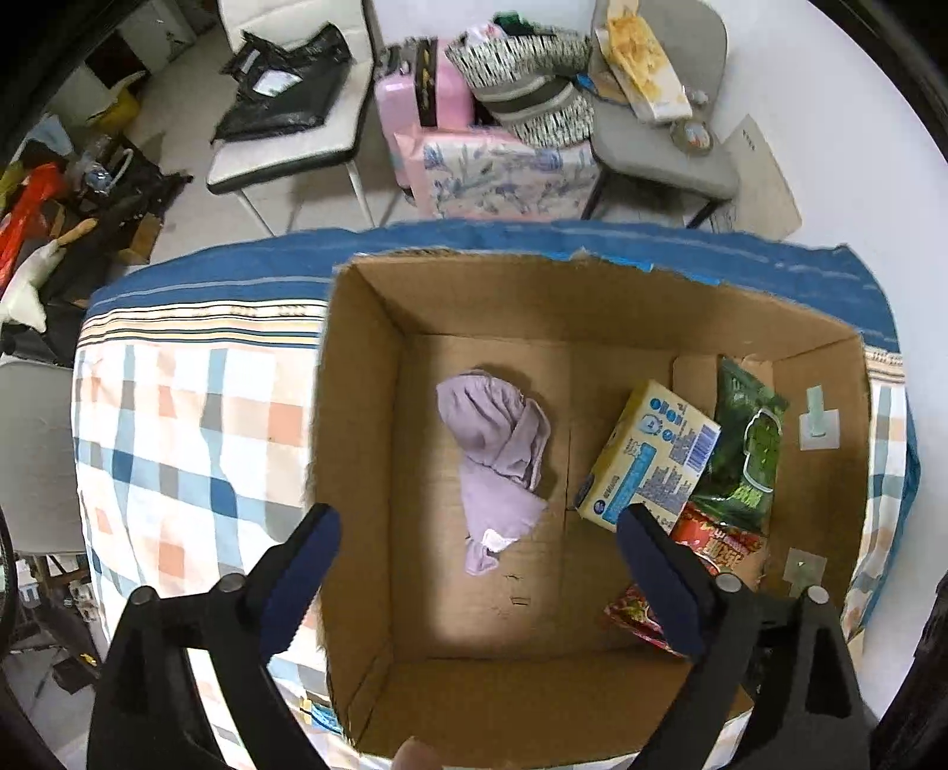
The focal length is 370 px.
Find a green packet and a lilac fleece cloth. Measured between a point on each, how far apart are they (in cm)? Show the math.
Green packet: at (746, 449), depth ≈ 19.3 cm
Lilac fleece cloth: at (497, 462), depth ≈ 19.4 cm
Difference in the image plane ≈ 16.8 cm
Depth difference = 19.4 - 19.3 = 0.1 cm
Straight-line distance = sqrt(difference in the image plane^2 + depth difference^2) = sqrt(16.8^2 + 0.1^2) = 16.8 cm
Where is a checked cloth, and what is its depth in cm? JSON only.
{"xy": [177, 449], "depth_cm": 23.2}
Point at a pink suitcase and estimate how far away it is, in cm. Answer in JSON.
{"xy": [427, 100], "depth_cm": 60.6}
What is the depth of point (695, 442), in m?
0.195
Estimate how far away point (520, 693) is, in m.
0.177
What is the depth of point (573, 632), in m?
0.223
